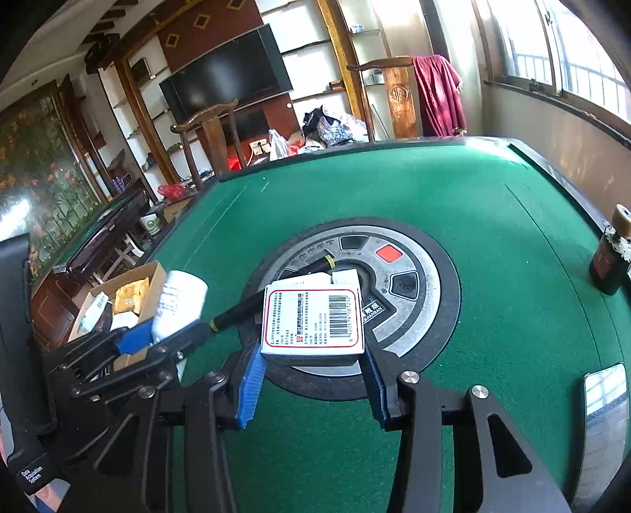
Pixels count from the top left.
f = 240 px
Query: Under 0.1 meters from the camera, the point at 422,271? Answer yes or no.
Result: no
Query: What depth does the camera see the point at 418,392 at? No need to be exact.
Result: roughly 0.06 meters
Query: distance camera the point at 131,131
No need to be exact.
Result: roughly 1.93 meters
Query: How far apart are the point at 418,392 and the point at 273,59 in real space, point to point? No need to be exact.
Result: roughly 2.22 meters
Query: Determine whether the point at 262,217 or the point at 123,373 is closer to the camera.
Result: the point at 123,373
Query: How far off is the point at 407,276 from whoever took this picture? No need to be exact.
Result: roughly 0.23 meters
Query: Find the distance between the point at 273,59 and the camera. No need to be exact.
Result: roughly 1.42 meters
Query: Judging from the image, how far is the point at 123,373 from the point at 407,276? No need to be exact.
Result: roughly 0.24 meters
